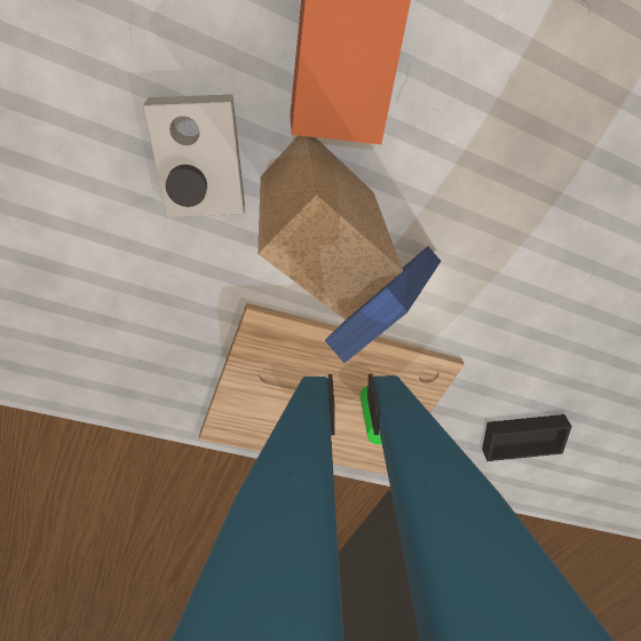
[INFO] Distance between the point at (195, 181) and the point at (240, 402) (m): 0.217
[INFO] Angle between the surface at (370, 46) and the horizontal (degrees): 0
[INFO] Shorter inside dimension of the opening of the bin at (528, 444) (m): 0.036
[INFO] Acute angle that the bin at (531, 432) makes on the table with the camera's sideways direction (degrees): 4
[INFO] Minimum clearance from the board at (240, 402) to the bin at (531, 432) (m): 0.069
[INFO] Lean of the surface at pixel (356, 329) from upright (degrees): 59
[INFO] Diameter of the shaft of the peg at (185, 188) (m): 0.026
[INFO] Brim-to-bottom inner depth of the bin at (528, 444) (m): 0.013
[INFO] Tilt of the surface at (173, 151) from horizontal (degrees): 0
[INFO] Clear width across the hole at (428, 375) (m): 0.018
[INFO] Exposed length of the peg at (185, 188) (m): 0.008
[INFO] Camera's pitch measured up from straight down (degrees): 37
